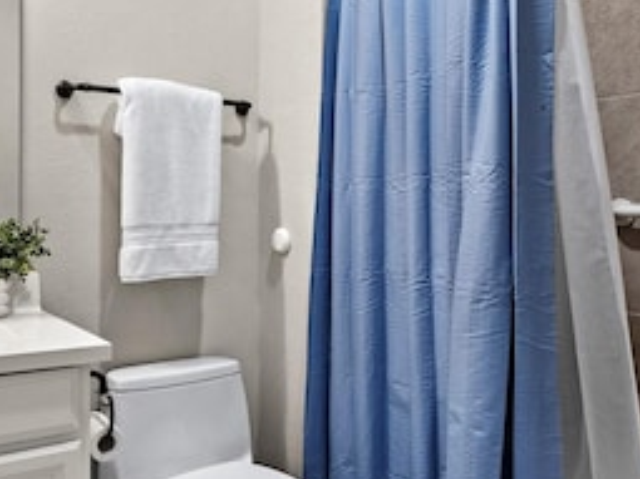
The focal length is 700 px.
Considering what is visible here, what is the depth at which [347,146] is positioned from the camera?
190 centimetres

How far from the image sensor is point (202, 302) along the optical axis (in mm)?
2092

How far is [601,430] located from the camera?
58.3 inches

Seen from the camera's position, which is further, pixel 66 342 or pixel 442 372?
pixel 442 372

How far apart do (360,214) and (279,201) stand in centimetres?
40

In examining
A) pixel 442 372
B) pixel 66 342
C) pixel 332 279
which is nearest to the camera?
pixel 66 342

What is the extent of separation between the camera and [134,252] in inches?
72.1

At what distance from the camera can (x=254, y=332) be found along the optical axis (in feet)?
7.28

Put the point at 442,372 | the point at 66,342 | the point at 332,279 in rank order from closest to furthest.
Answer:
the point at 66,342 < the point at 442,372 < the point at 332,279

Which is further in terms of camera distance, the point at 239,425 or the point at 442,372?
the point at 239,425

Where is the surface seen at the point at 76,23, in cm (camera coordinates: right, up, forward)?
(-67, 59, 180)

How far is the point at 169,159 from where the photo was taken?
74.1 inches

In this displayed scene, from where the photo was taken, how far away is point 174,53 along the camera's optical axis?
2008 millimetres

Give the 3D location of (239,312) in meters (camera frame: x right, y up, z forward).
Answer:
(-0.26, -0.22, 2.18)

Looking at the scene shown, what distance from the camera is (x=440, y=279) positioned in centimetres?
163

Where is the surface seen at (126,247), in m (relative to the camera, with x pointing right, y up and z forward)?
(-0.53, -0.02, 1.83)

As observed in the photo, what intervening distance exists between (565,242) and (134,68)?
122 centimetres

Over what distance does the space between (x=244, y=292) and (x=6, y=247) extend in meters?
0.80

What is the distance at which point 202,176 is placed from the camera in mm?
1946

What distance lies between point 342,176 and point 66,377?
92cm

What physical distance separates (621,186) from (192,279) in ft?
4.15

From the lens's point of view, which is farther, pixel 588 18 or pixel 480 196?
pixel 588 18

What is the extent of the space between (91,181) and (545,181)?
3.79 feet
